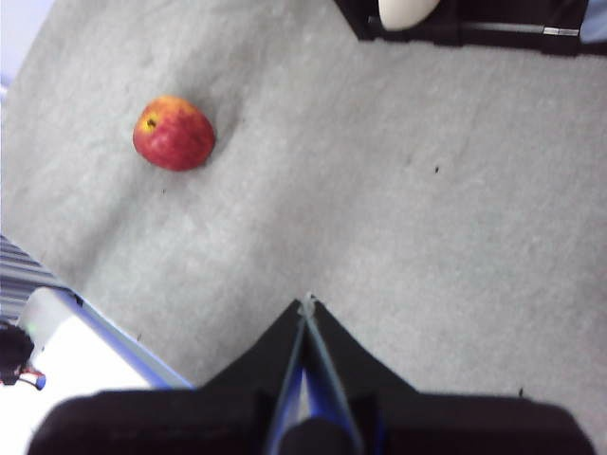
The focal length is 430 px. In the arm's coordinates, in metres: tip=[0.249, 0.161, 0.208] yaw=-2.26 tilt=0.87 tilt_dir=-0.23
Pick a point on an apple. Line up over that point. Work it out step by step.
Apple: pixel (174, 136)
Where the gripper would land: (441, 359)
Gap right in the image ≈ -0.217 m
Gap up in the image ≈ 0.206 m
Image right, in the arm's axes = (cos(yaw), sin(yaw)) = (cos(-2.26), sin(-2.26)) = (-0.636, -0.772)
Image up, in the arm's axes = (-sin(yaw), cos(yaw)) = (0.772, -0.636)
Move = gap right × image right + gap up × image up = -0.217 × (-0.636, -0.772) + 0.206 × (0.772, -0.636) = (0.297, 0.037) m
Goal = tip + move = (0.249, 0.161) + (0.297, 0.037) = (0.546, 0.198) m
Length of the move = √(0.297² + 0.037²) = 0.299 m
Lined up already (within 0.02 m)? 0.299 ≥ 0.02, so no
